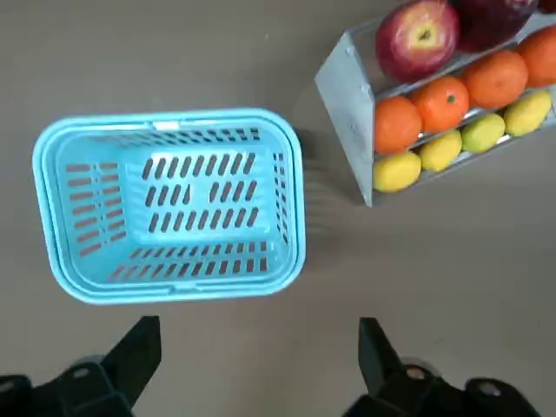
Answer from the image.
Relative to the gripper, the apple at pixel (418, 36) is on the right.
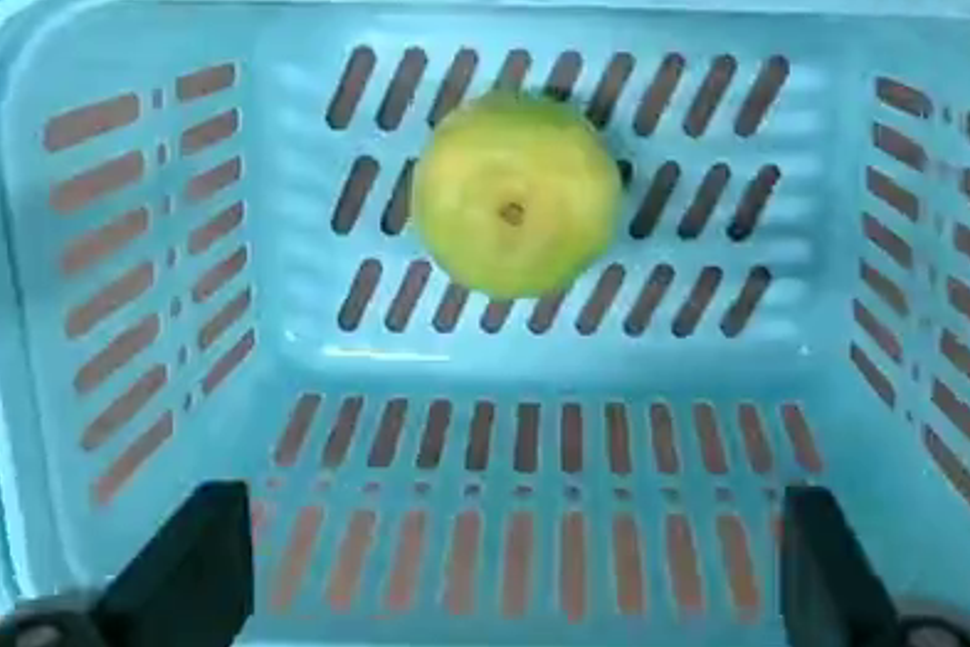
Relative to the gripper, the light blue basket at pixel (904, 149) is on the right.
